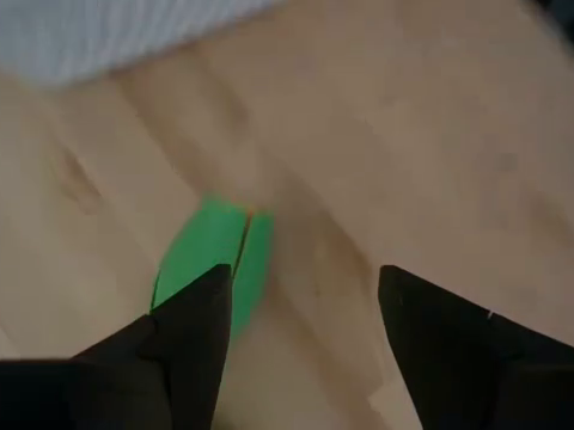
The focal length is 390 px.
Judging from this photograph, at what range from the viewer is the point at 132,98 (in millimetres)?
210

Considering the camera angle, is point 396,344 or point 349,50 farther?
point 349,50

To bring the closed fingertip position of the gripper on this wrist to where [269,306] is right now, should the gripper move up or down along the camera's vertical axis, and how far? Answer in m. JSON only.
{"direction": "down", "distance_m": 0.029}

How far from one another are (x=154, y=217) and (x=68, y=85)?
9.0cm

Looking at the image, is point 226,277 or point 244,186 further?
point 244,186

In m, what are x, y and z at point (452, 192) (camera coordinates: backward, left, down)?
(-0.206, -0.087, -0.012)

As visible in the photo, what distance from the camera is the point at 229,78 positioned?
209 millimetres

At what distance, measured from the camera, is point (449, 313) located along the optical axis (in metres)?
0.076

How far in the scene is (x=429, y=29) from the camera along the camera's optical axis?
207 mm

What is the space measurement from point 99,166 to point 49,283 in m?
0.072

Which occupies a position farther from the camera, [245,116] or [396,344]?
[245,116]

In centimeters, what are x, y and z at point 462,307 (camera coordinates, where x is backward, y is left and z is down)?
(-7.9, -3.5, 1.9)

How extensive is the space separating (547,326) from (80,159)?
0.266m

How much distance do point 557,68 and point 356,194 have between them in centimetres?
12.3

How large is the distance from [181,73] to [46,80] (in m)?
0.078

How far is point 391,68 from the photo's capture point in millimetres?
207

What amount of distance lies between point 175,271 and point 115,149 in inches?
3.23

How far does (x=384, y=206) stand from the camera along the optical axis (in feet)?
0.677

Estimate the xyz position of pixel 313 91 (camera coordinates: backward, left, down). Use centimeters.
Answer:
(-20.8, -1.4, -6.6)

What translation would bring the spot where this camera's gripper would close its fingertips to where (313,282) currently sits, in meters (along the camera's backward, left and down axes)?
(-0.097, -0.008, 0.016)

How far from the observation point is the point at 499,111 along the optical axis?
206 millimetres

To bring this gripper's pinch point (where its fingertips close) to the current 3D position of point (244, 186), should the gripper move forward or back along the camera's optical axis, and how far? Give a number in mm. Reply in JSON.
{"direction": "forward", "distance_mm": 98}

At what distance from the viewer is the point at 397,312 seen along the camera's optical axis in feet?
0.312

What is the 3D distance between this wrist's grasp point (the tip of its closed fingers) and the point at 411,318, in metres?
0.032

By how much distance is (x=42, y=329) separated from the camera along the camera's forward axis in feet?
0.688
